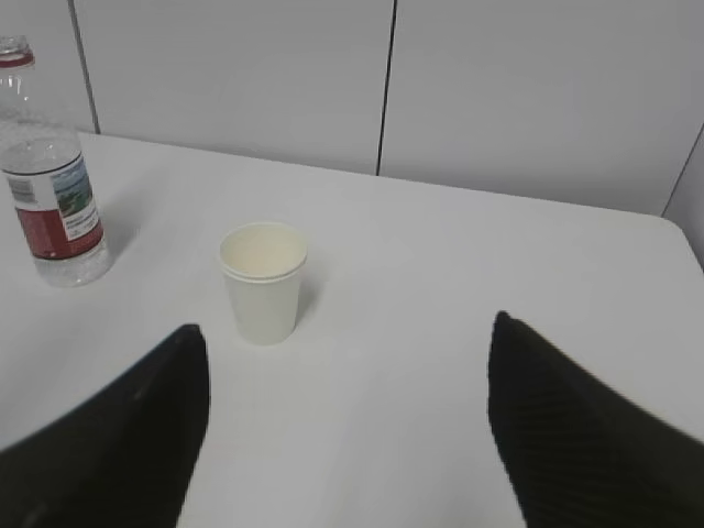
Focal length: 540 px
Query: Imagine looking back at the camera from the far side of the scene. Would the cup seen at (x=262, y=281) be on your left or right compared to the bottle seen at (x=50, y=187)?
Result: left
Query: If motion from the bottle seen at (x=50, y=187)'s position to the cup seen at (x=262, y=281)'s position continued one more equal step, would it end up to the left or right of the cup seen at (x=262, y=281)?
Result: right
